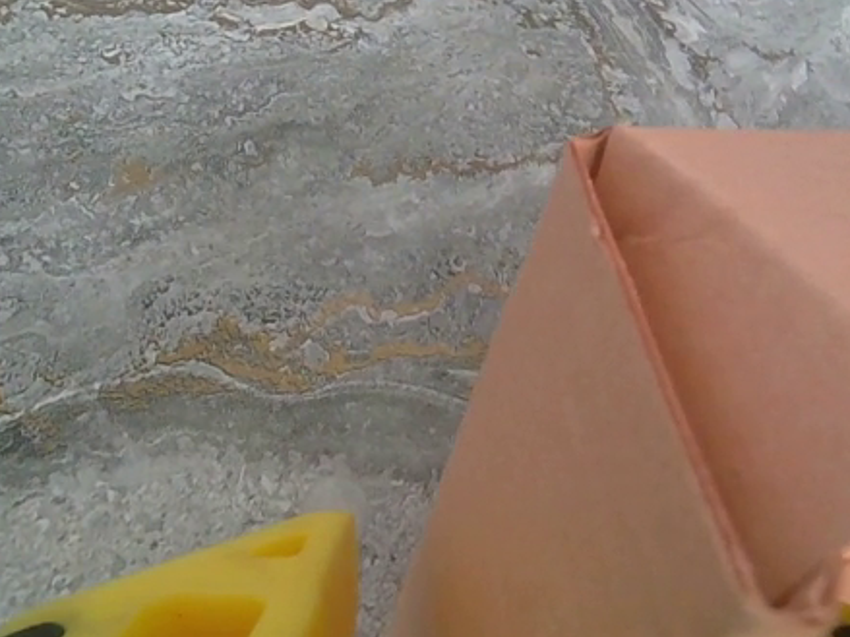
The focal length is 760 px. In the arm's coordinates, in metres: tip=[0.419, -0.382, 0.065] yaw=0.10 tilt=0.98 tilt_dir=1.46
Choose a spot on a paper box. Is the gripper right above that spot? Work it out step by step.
Paper box: at (765, 347)
Spot straight below the gripper: (444, 552)
Offset right in the image ≈ 0.010 m
Offset up in the image ≈ 0.009 m
Image right, in the arm's axes = (cos(yaw), sin(yaw)) = (cos(0.10), sin(0.10)) = (0.995, 0.100)
Image up, in the arm's axes = (-sin(yaw), cos(yaw)) = (-0.100, 0.995)
Move = offset right × image right + offset up × image up = 0.010 × (0.995, 0.100) + 0.009 × (-0.100, 0.995) = (0.009, 0.010) m
New position = tip + move = (0.419, -0.382) + (0.009, 0.010) = (0.428, -0.372) m
Distance to move = √(0.009² + 0.010²) = 0.013 m
Lined up (within 0.02 m)? 0.013 < 0.02, so yes
